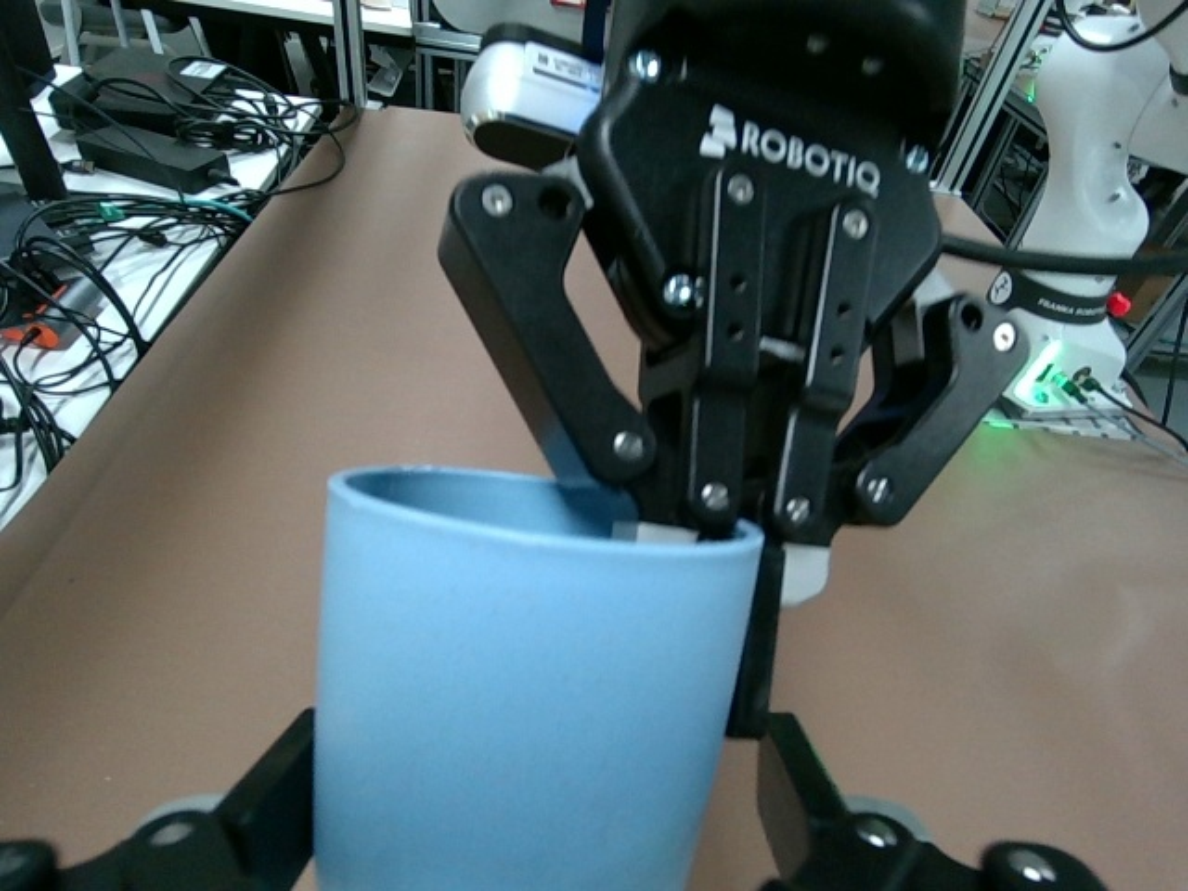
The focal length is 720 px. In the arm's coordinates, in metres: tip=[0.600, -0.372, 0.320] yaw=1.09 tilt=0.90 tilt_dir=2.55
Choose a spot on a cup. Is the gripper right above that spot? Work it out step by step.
Cup: at (526, 667)
Where the gripper would land: (554, 725)
Offset right in the image: about -0.008 m
Offset up in the image: about -0.017 m (as if seen from straight overhead; perspective puts the point's pixel above the landing spot)
Image right, in the arm's axes = (cos(yaw), sin(yaw)) = (cos(1.09), sin(1.09)) = (0.462, 0.887)
Image up, in the arm's axes = (-sin(yaw), cos(yaw)) = (-0.887, 0.462)
Move = offset right * image right + offset up * image up = -0.008 * (0.462, 0.887) + (-0.017) * (-0.887, 0.462) = (0.011, -0.015) m
Goal = tip + move = (0.600, -0.372) + (0.011, -0.015) = (0.611, -0.387) m
Length of the move = sqrt(0.011^2 + (-0.015)^2) = 0.019 m
Lined up (within 0.02 m)? 0.019 < 0.02, so yes
